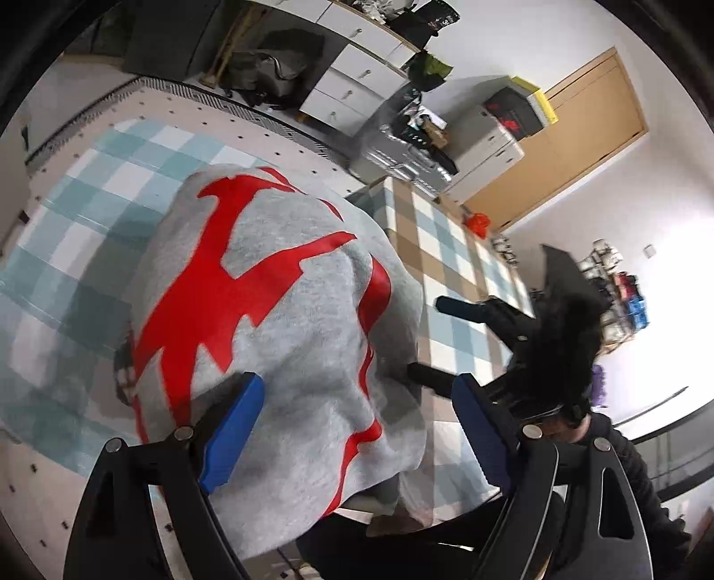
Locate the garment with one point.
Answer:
(394, 342)

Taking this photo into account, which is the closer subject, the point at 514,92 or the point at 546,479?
the point at 546,479

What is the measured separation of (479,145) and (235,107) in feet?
3.582

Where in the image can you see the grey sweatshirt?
(285, 357)

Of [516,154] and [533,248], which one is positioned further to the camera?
[533,248]

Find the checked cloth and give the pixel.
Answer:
(80, 249)

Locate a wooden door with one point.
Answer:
(570, 147)

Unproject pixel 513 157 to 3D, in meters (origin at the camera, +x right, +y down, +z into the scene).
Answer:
(0.833, -0.768, 1.128)

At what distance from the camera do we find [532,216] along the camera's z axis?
1.795 m

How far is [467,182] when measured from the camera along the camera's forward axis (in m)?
1.304

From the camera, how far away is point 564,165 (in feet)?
4.755

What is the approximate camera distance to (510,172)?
1.605 meters

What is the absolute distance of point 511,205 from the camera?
1862 millimetres

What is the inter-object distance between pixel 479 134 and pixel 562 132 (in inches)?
37.47

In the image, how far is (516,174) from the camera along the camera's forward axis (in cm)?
160.6

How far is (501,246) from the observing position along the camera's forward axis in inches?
65.96

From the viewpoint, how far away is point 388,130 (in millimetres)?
876

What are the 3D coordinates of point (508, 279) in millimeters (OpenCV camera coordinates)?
(288, -46, 459)

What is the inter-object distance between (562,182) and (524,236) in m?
0.611

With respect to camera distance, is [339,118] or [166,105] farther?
[339,118]

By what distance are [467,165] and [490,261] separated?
1.050 meters
